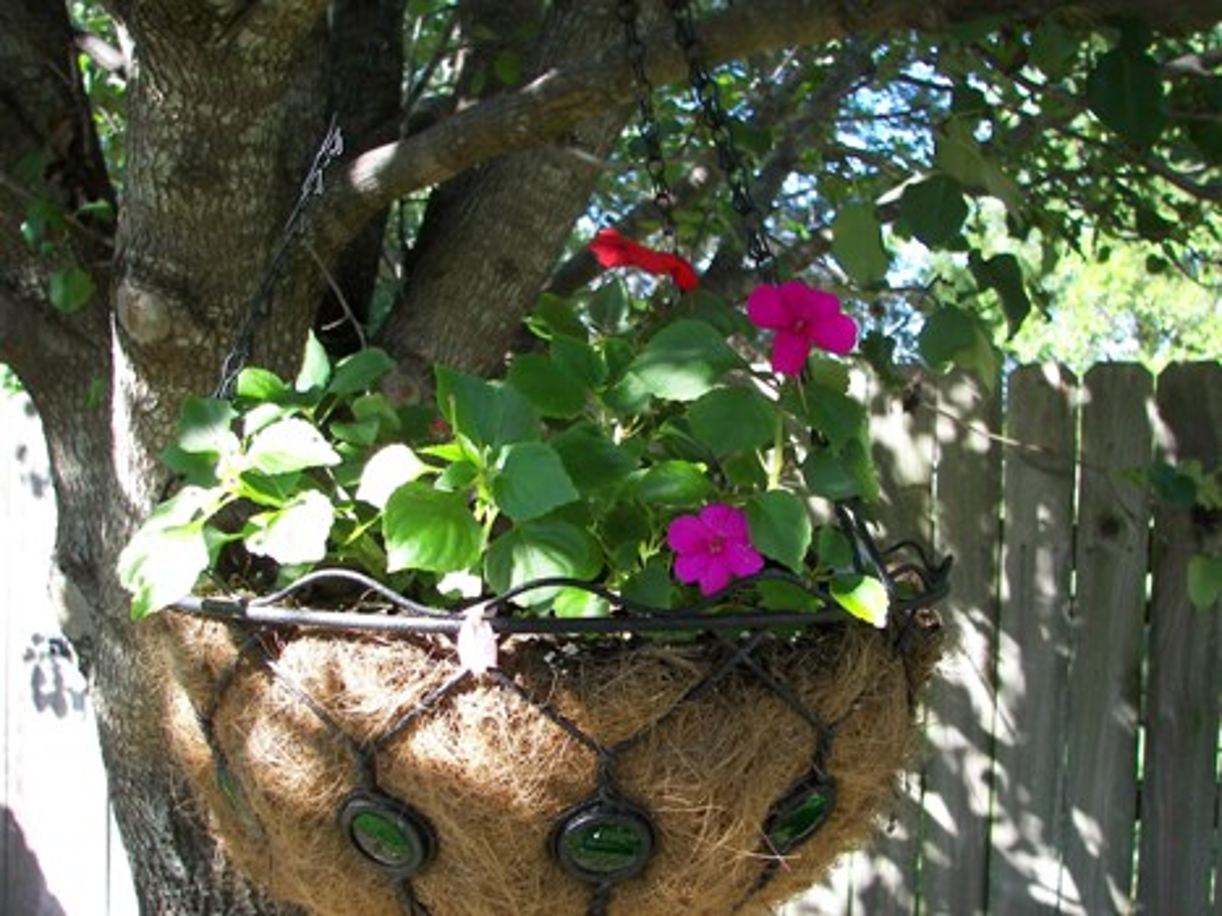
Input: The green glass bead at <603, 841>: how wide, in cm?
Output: 4.6
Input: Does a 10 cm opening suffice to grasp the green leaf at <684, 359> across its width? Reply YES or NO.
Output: YES.
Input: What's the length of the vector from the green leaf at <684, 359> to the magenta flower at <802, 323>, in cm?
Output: 5.7
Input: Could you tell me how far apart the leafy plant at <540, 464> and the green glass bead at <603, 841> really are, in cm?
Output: 18.0
